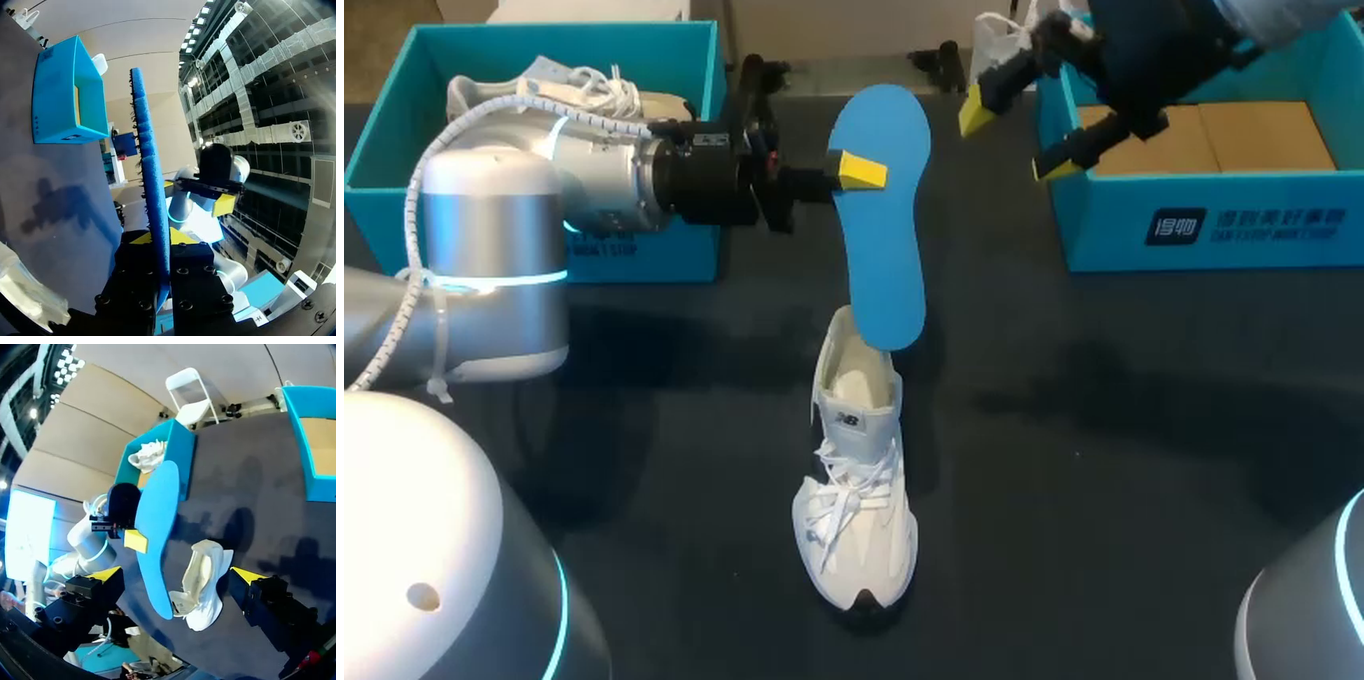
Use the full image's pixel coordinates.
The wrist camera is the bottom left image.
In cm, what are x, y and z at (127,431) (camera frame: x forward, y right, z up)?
(221.2, -72.3, 139.6)

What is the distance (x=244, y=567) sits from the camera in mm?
341

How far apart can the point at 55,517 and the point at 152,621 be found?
1.66 m

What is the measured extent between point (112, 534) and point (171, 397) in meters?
1.83

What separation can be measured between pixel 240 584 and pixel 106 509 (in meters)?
0.27

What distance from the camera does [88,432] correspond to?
5.960 feet

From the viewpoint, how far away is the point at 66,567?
0.41 m

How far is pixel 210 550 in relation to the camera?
0.33 metres

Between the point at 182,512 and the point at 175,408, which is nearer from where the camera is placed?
the point at 182,512

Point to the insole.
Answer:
[156, 519]

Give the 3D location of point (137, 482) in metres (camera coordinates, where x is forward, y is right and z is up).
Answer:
(0.814, -0.173, 0.169)

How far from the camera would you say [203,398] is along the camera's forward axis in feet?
4.14

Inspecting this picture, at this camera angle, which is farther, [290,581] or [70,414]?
[70,414]

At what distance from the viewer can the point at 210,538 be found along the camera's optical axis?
0.44 metres

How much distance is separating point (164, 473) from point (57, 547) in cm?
203.6

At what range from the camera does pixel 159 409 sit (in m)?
2.36

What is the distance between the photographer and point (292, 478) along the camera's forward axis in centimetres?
28.6

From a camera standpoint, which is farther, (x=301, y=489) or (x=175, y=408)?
(x=175, y=408)
